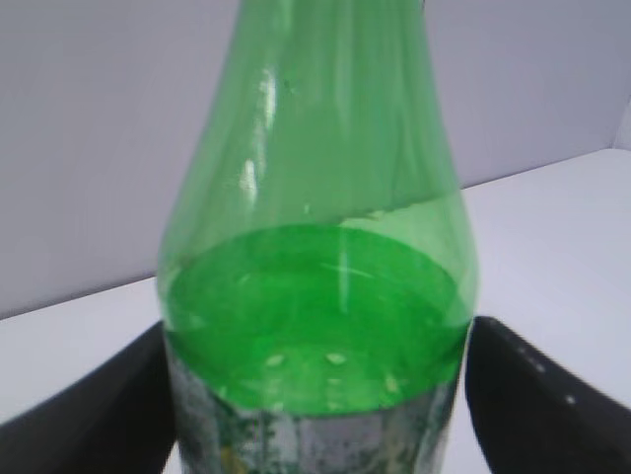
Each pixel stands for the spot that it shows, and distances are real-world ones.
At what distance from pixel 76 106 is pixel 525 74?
0.43m

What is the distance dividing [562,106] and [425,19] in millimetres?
250

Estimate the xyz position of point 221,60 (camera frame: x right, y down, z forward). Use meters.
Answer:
(-0.069, -0.115, 0.345)

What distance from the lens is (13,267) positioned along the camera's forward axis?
32.2 cm

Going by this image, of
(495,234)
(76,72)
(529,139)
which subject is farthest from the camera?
(529,139)

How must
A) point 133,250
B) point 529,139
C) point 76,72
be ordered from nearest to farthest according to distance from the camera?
point 76,72 < point 133,250 < point 529,139

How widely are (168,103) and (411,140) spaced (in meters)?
0.24

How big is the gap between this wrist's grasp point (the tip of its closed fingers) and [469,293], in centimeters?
26.3

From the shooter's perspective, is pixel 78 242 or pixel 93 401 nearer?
pixel 93 401

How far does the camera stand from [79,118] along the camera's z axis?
0.31m

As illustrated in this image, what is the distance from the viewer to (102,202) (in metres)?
0.34

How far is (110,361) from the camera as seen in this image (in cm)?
9.4

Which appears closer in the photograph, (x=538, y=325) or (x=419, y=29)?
(x=538, y=325)

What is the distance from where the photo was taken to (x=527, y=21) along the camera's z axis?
1.572 feet

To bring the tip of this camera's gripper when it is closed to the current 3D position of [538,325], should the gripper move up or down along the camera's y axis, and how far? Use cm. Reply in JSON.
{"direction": "down", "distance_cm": 3.7}

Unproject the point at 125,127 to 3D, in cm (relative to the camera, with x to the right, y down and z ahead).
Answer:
(-13.1, -6.4, 33.0)

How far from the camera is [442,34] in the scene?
1.426ft

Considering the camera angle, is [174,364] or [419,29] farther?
[419,29]

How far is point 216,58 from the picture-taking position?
34.1 centimetres

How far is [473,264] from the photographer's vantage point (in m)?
0.40

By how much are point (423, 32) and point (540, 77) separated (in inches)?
7.00

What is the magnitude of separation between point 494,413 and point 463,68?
42.0 cm

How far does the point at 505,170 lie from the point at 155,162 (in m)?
0.41

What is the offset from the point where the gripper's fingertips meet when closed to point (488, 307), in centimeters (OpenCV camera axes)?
(11.9, 2.8, 22.6)

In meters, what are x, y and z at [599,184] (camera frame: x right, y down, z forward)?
(0.337, -0.047, 0.586)

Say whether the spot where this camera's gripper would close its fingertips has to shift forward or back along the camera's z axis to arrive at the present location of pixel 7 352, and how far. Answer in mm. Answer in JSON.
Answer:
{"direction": "forward", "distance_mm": 144}

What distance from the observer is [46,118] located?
0.30m
